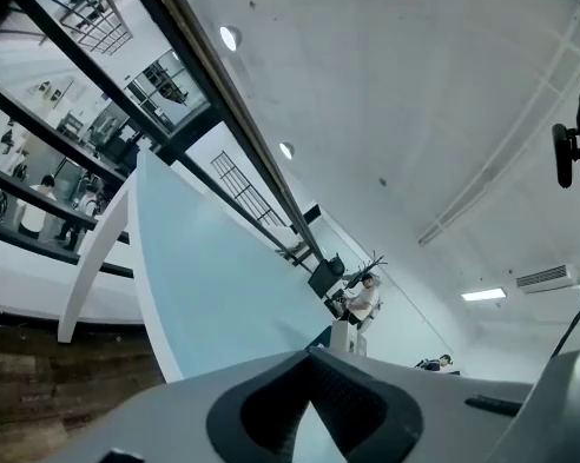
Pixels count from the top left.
What's the camera's distance to pixel 470,185?
a. 13 ft
b. 28 ft
c. 6 ft
d. 3 ft
Answer: c
For this image, determine the depth of pixel 426,239.
a. 12 ft
b. 7 ft
Answer: a
Is it pixel 261,313 or pixel 167,255 that's closer to the camera?
a. pixel 167,255
b. pixel 261,313
Answer: a
depth of pixel 415,269 relative to pixel 478,277, how much more
a. 4 ft
b. 10 ft
c. 7 ft
Answer: a
Estimate how far pixel 409,187 lies from pixel 167,255 in the physical scene.
a. 13 ft
b. 19 ft
Answer: a
I want to know how far pixel 409,187 is from the camera.
a. 11 ft
b. 1 ft
c. 5 ft
d. 2 ft
Answer: a
how far is pixel 478,277 from pixel 415,269 in real life
a. 5 ft
b. 15 ft
c. 26 ft
d. 9 ft
Answer: a
